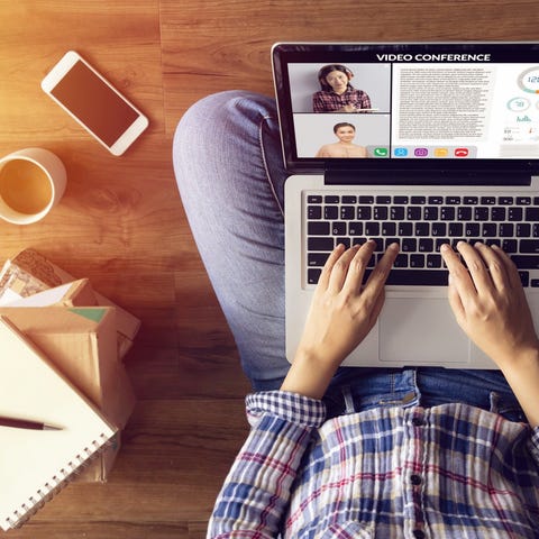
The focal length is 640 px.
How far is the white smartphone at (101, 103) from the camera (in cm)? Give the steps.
Edges: (53, 66), (135, 141)
Real span parallel to the image plane ≈ 19.9 cm
Span in pixels = sqrt((135 - 53)^2 + (141 - 66)^2) = 111 px
Distance = focal length * real span / span in pixels = 640 * 19.9 / 111 = 114.7 cm
